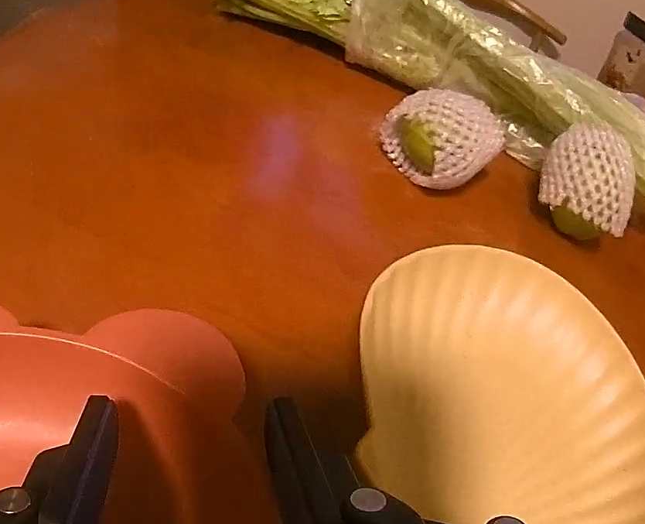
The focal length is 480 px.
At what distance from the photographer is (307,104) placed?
0.933 feet

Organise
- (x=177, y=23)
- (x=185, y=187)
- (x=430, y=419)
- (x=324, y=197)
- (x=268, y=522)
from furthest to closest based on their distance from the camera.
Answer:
(x=177, y=23), (x=324, y=197), (x=185, y=187), (x=430, y=419), (x=268, y=522)

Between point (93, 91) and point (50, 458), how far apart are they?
23.3 centimetres

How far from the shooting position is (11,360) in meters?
0.11

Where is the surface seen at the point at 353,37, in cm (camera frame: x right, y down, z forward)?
(2.9, -15.6, 31.0)

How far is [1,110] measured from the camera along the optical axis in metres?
0.21

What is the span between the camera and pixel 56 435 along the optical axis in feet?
0.36

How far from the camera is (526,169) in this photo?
312mm

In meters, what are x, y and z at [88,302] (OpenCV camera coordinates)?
(-0.083, 0.014, 0.155)

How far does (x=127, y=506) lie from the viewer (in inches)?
4.16

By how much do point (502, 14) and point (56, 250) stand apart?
127.7 centimetres

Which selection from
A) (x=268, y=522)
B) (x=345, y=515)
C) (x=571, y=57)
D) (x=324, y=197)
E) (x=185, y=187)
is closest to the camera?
(x=345, y=515)

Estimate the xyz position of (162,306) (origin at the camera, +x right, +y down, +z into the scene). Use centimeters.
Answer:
(-5.7, 1.6, 16.3)

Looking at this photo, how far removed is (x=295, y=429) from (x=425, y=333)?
0.282ft

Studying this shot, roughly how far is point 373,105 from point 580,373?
0.679ft

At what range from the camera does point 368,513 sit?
0.07 meters

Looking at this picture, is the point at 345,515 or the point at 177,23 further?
the point at 177,23

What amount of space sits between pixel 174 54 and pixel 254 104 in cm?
8.0

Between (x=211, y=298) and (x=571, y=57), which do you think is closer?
(x=211, y=298)

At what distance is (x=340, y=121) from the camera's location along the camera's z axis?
0.28 m

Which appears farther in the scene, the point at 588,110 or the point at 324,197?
the point at 588,110

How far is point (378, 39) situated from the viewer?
30.6 centimetres

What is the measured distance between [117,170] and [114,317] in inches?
3.36
